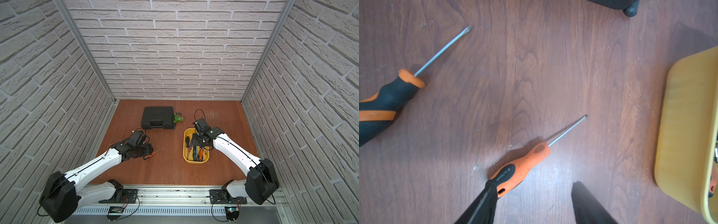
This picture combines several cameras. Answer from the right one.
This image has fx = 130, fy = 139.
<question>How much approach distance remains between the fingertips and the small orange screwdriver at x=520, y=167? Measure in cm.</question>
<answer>3.9 cm</answer>
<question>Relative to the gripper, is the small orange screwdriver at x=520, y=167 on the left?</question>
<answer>yes</answer>
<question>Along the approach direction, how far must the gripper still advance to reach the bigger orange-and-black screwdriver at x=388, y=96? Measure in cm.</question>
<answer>4.3 cm</answer>
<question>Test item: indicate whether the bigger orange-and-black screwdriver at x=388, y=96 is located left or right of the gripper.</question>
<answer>left</answer>
